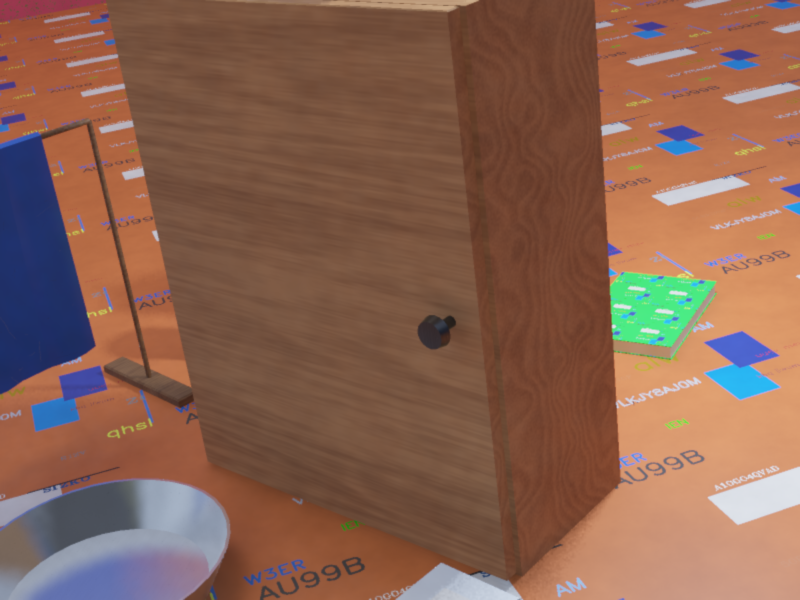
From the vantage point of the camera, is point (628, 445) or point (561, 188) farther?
point (628, 445)

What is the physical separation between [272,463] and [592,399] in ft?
1.084

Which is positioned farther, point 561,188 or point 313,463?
point 313,463

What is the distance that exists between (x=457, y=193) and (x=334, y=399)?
0.280 m

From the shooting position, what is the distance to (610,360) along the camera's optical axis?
43.86 inches

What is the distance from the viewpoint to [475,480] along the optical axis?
40.56 inches

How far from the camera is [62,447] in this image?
4.486 ft

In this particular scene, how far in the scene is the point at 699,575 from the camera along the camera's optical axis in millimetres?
1037

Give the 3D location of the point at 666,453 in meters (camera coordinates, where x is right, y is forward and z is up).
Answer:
(0.264, 1.210, -0.152)

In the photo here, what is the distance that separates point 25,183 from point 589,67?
62.9 centimetres

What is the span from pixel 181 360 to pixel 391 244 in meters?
0.621

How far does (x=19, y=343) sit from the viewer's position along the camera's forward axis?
1329 mm

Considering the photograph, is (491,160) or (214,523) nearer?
(491,160)

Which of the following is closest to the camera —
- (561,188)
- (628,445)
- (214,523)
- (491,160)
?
(491,160)

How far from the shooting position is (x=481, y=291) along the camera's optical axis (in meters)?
0.946

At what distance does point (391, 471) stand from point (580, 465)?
171mm

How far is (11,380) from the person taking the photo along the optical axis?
1325mm

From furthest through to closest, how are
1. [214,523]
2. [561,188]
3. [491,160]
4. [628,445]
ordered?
[628,445], [214,523], [561,188], [491,160]

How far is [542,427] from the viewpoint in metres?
1.043

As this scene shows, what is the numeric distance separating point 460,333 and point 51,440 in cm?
62.0

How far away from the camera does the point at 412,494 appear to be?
1093mm

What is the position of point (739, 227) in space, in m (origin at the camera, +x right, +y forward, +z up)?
(0.470, 1.692, 0.100)

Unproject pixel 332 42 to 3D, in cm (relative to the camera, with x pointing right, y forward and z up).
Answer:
(-5.1, 93.3, 19.6)
